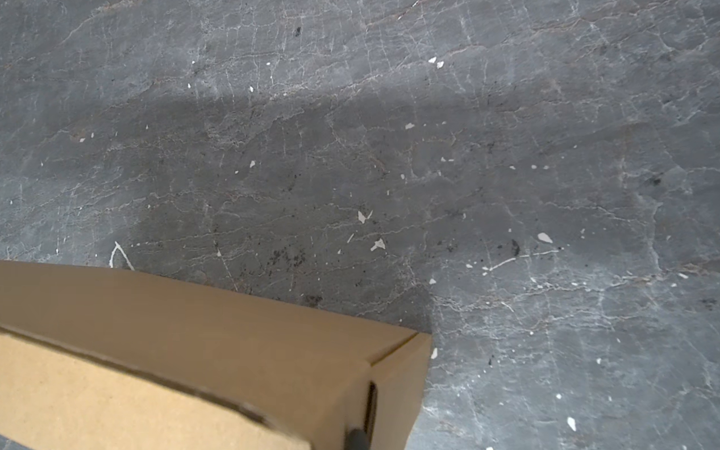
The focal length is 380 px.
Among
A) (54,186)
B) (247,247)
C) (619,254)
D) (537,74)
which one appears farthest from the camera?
(54,186)

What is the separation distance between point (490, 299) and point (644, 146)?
0.136 m

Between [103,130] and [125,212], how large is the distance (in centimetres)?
9.5

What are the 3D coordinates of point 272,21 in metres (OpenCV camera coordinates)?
(-0.083, -0.178, 0.358)

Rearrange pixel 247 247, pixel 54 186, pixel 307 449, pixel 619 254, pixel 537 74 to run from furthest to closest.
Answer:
pixel 54 186 → pixel 247 247 → pixel 537 74 → pixel 619 254 → pixel 307 449

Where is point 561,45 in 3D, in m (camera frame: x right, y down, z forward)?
(0.146, -0.122, 0.284)

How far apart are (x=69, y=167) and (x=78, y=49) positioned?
136 millimetres

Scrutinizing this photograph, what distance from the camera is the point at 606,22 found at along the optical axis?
28.0cm

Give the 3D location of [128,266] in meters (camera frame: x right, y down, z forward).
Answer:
(-0.213, 0.036, 0.343)

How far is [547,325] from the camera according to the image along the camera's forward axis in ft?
0.816

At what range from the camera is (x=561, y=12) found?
0.949 feet

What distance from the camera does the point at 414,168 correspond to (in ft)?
0.962

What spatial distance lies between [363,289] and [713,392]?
0.211 m

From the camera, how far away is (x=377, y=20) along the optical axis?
329 millimetres

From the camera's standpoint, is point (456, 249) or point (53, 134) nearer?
point (456, 249)

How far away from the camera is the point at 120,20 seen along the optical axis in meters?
0.415

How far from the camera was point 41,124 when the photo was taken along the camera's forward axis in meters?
0.416

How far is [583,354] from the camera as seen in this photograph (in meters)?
0.240

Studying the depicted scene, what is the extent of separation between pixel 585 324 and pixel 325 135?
225mm

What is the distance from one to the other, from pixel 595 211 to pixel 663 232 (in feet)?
0.125

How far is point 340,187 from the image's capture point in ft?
1.002

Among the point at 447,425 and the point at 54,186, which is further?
the point at 54,186

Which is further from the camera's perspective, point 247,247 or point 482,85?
point 247,247
